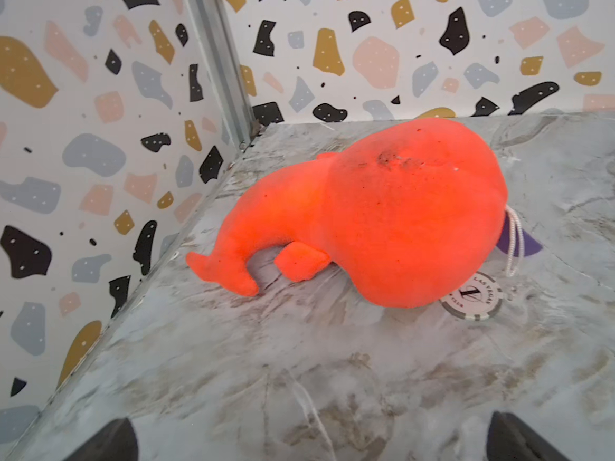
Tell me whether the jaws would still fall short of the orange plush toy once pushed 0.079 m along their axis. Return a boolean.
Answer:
true
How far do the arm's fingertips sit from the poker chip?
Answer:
roughly 0.176 m
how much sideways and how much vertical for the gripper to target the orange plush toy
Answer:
right by 0.030 m, up by 0.007 m
